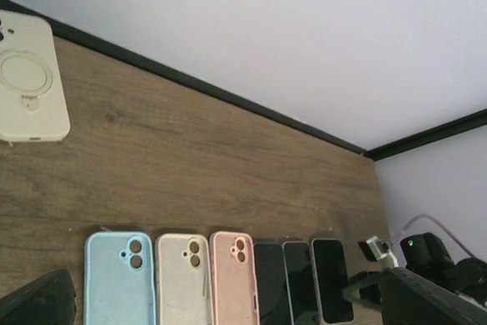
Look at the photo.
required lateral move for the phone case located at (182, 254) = left
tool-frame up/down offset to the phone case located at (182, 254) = down by 8.1 inches
